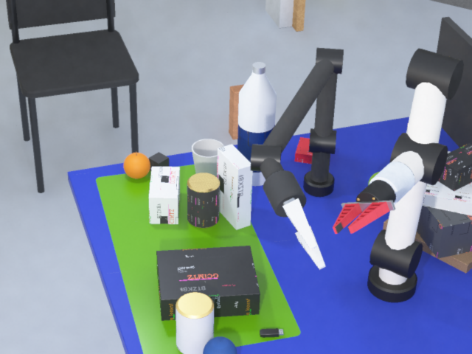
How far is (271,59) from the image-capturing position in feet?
16.337

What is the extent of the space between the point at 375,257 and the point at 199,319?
414mm

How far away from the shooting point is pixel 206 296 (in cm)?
204.2

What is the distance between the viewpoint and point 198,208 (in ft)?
7.728

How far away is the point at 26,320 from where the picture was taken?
137.15 inches

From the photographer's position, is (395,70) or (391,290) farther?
(395,70)

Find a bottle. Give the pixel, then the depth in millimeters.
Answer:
(256, 114), 2415 millimeters

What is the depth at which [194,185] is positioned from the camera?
234.1 centimetres

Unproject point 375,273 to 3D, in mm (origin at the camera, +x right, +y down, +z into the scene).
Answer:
(299, 206, 2227)

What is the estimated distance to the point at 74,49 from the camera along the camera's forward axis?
4.061 m

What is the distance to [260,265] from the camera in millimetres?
2290

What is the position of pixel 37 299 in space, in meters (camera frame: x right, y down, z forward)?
(-0.678, 0.421, 3.568)

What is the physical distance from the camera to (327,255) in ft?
7.630

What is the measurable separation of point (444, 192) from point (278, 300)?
43.9cm

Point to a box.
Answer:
[458,168]

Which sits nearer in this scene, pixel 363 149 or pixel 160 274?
pixel 160 274

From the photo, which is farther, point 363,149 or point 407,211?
point 363,149

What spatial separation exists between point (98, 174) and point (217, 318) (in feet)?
1.921

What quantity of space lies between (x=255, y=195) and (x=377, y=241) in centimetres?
42.7
